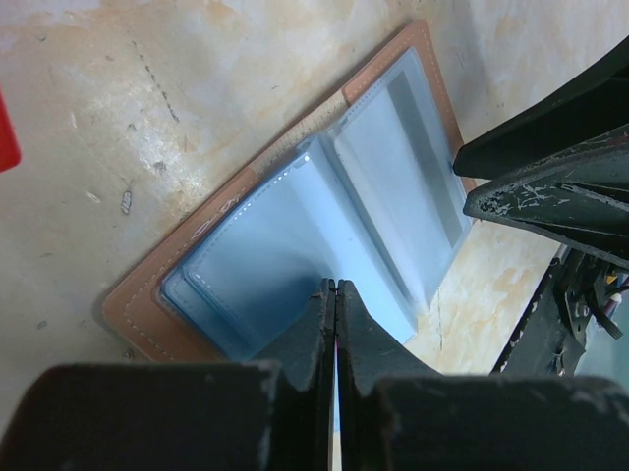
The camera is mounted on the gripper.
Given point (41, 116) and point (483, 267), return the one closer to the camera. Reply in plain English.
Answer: Between point (483, 267) and point (41, 116), the nearer to the camera turns out to be point (41, 116).
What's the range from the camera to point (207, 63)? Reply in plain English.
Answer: The image puts point (207, 63) at a depth of 121 millimeters.
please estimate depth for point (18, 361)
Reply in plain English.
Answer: The camera sees point (18, 361) at a depth of 101 millimeters.
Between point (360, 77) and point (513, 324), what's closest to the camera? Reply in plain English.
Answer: Measured from the camera, the closer of point (360, 77) and point (513, 324) is point (360, 77).
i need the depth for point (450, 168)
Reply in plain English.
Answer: The camera is separated from point (450, 168) by 194 millimeters.
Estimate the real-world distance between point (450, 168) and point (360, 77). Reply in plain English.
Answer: The segment joining point (450, 168) and point (360, 77) has a length of 66 millimeters.
